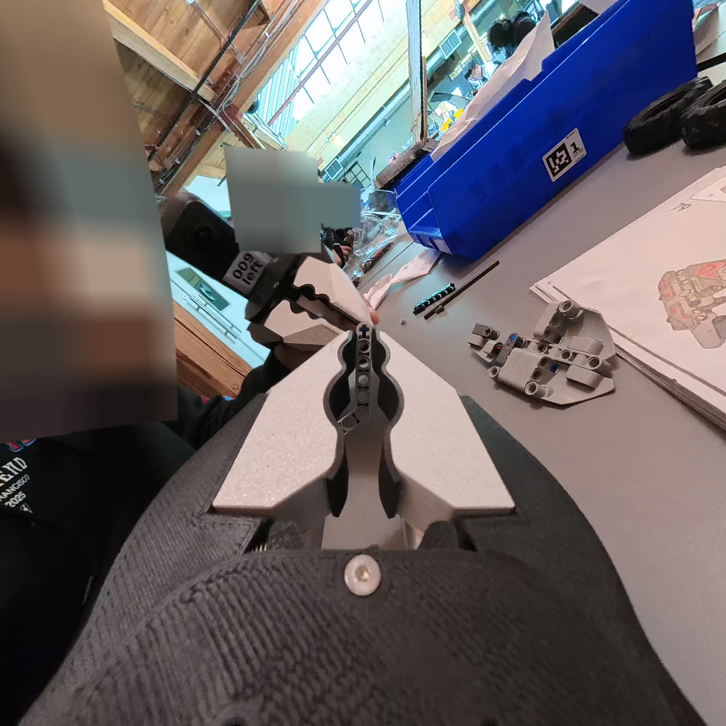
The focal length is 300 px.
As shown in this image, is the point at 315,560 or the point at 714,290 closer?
the point at 315,560

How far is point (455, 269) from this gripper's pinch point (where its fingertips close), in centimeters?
29.3

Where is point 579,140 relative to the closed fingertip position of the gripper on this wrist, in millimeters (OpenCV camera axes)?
(224, -217, 164)

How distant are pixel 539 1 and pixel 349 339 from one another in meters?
5.612

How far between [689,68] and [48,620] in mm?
676

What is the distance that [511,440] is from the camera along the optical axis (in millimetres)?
79

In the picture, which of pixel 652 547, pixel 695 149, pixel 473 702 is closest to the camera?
pixel 473 702

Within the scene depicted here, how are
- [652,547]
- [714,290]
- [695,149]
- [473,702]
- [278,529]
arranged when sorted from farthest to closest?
[695,149]
[714,290]
[652,547]
[278,529]
[473,702]

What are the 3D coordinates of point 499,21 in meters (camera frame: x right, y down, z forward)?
(1.561, -3.900, 3.477)

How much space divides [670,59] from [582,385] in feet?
1.247

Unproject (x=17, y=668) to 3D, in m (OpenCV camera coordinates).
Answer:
(-0.179, 0.158, 0.157)

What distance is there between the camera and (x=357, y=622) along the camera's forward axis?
0.045m

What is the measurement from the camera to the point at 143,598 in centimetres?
5.0

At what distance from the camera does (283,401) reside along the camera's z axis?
0.299 feet

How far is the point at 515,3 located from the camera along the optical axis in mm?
4040

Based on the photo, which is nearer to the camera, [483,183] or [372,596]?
[372,596]

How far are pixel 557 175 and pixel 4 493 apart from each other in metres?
0.554

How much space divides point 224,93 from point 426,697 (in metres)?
5.648

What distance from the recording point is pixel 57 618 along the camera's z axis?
0.179m

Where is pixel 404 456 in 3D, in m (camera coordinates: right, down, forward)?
(0.010, 0.023, 0.075)

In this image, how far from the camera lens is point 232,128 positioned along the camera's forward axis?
168.85 inches

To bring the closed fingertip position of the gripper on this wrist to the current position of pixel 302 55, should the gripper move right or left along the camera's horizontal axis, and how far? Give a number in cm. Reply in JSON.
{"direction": "left", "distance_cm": 92.4}

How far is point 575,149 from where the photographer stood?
0.320 metres

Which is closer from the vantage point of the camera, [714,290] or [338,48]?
[714,290]

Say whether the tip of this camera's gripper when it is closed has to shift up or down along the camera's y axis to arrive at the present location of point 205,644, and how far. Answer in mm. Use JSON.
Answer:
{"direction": "down", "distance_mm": 54}

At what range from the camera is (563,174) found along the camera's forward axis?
33.1 cm

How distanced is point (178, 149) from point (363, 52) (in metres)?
3.216
